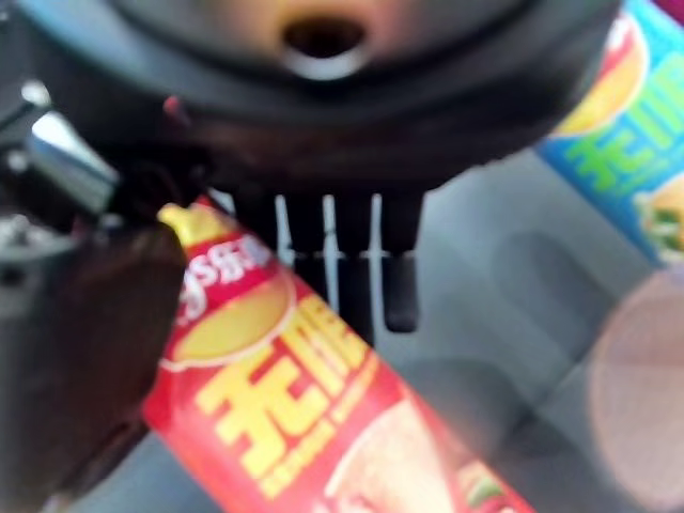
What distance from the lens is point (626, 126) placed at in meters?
0.13

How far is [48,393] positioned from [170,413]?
29mm

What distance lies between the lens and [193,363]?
9.1cm

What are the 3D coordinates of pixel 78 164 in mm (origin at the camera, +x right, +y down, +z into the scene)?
(-57, -22, 70)

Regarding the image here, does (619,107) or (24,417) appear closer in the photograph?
(24,417)

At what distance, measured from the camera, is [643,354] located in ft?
0.68

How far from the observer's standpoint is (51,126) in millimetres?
71

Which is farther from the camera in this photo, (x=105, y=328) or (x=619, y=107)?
(x=619, y=107)

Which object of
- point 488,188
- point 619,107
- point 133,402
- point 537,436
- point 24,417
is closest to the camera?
point 24,417

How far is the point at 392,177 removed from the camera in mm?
71

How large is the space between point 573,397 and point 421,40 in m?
0.28

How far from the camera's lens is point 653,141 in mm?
129

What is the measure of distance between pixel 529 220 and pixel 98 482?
0.33 metres

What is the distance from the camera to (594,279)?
10.99 inches

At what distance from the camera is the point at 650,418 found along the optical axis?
0.560ft

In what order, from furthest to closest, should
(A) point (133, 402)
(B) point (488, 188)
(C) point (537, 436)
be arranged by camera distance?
(B) point (488, 188) → (C) point (537, 436) → (A) point (133, 402)

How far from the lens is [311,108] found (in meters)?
0.05

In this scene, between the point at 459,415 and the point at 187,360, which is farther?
the point at 459,415

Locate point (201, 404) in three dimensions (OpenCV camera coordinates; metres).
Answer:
(-0.038, 0.038, 0.089)

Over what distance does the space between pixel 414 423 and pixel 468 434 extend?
0.609ft

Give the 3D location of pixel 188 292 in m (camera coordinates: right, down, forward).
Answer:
(-0.043, 0.007, 0.092)

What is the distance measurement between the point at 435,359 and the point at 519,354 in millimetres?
69

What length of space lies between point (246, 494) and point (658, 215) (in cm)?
18.8
